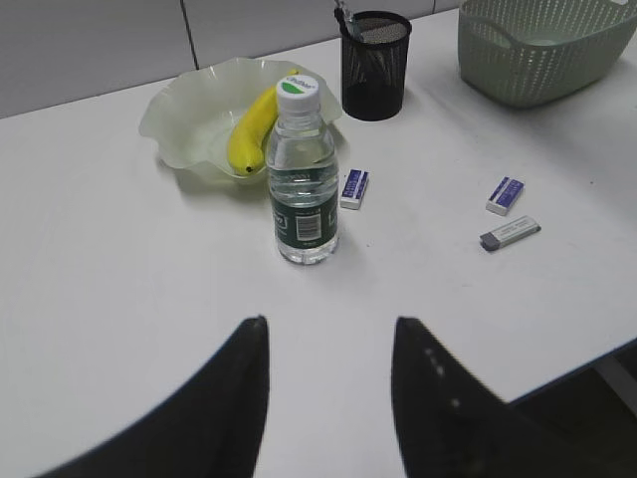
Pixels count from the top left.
Operator: Quick sanity check: is the bottle closer than 11 cm to the end effector tips? Return a boolean.
Robot: False
